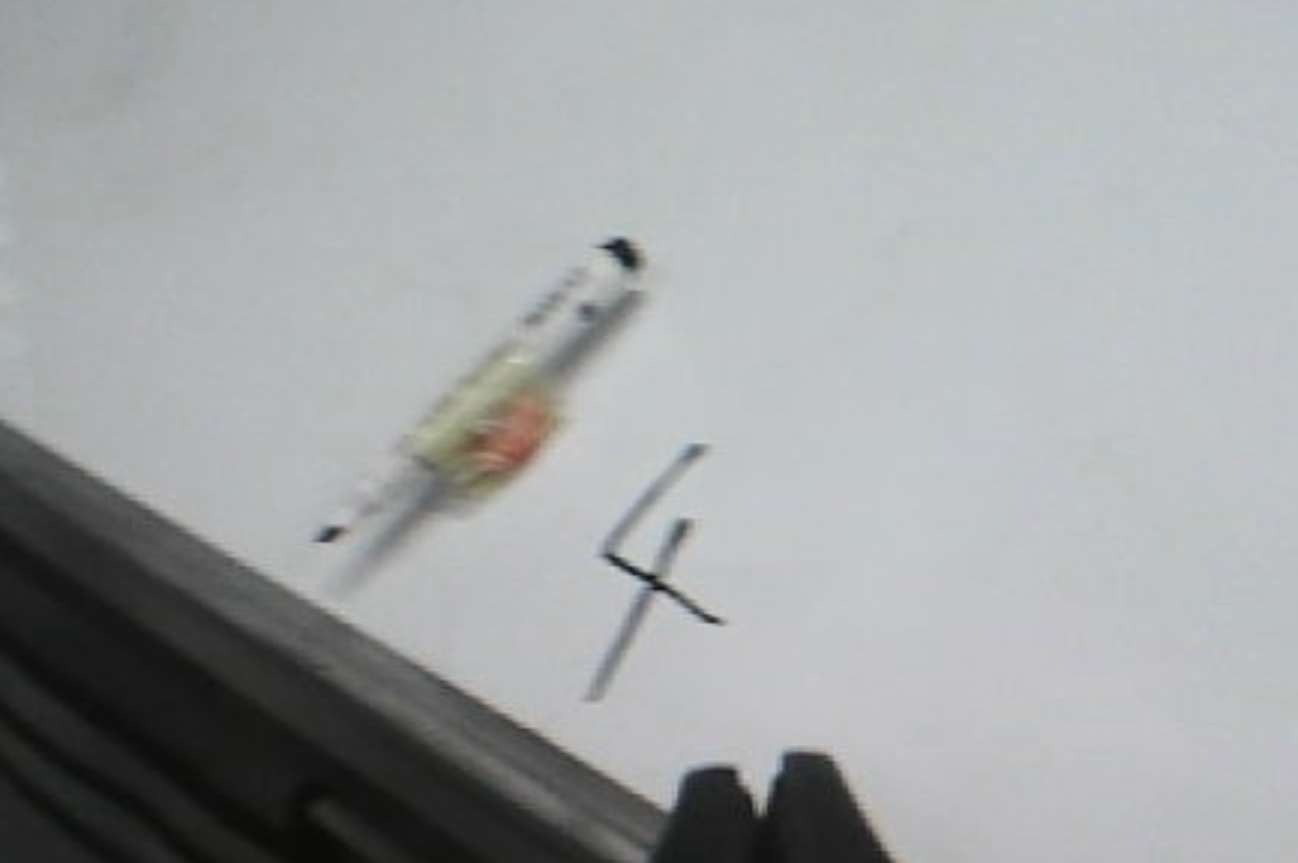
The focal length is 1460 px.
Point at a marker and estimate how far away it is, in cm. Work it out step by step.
Position in the image: (496, 418)
Edge pixels: (462, 381), (536, 455)
Size in the image = sqrt((536 - 462)^2 + (455 - 381)^2) = 105 px
Real size: about 3.2 cm
Depth = focal length * real size / size in the image = 1460 * 3.2 / 105 = 44.5 cm
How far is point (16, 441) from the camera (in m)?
0.585
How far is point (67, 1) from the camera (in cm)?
75.6
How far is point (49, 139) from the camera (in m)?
0.696
